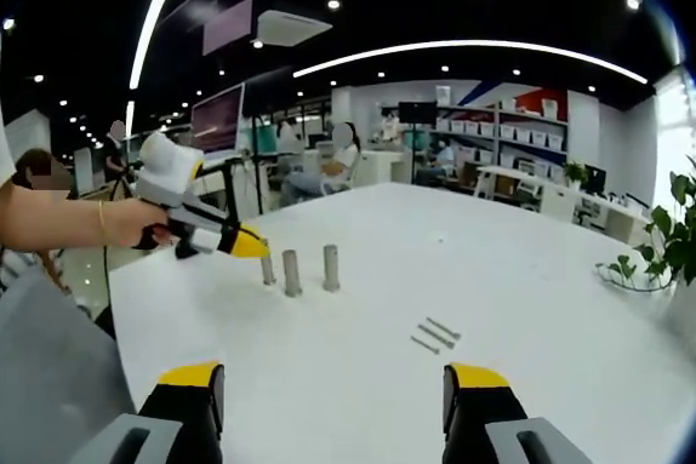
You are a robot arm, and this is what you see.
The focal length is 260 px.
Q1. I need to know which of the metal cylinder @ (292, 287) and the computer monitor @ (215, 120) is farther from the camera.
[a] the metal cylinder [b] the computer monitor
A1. [b]

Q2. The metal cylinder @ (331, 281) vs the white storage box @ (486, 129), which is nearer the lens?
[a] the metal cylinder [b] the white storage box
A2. [a]

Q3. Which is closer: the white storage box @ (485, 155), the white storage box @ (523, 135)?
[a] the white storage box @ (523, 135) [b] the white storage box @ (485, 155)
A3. [a]

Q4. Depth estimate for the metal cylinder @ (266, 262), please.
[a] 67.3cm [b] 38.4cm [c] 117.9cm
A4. [b]

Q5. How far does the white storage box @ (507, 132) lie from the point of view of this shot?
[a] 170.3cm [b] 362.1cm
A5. [b]

